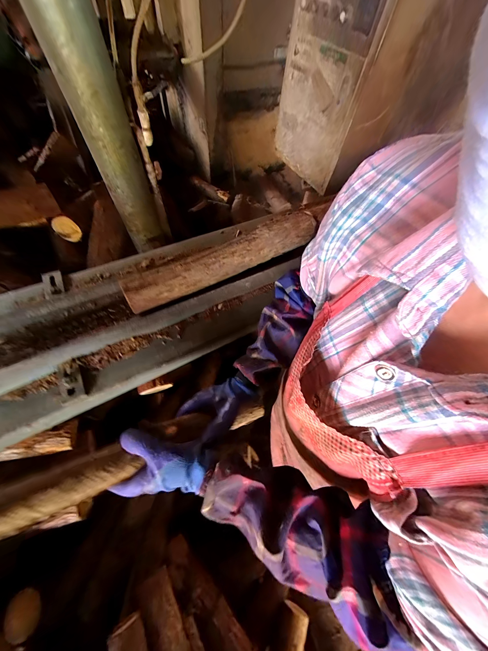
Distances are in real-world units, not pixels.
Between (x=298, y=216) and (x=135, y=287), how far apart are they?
458 mm

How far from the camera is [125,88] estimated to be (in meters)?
0.740

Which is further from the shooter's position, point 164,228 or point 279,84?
point 279,84

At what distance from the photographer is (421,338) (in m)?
0.151

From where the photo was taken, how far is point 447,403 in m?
0.124

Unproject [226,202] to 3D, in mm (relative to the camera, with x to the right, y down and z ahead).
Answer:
(-164, -1164, 2156)

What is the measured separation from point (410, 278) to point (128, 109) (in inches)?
44.26

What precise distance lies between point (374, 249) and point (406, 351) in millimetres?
97

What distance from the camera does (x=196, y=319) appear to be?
0.544 metres

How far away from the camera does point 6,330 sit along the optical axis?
49.9 cm

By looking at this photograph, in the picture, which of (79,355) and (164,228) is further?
(164,228)

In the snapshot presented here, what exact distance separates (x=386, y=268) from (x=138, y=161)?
3.744ft

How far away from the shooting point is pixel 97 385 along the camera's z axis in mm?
452

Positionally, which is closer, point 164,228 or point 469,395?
point 469,395

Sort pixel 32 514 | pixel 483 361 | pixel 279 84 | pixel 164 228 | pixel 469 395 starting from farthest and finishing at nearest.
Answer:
1. pixel 279 84
2. pixel 164 228
3. pixel 32 514
4. pixel 483 361
5. pixel 469 395

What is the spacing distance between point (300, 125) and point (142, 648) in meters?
1.667

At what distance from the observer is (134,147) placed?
892mm

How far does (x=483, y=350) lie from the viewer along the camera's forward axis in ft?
0.473

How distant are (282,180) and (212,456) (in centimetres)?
275.5

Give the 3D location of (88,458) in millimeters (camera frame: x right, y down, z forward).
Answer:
(-217, 185, 319)

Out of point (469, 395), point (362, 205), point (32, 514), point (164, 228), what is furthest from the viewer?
point (164, 228)

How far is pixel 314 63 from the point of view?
784 millimetres

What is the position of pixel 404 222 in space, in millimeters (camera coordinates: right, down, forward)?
(132, -84, 187)
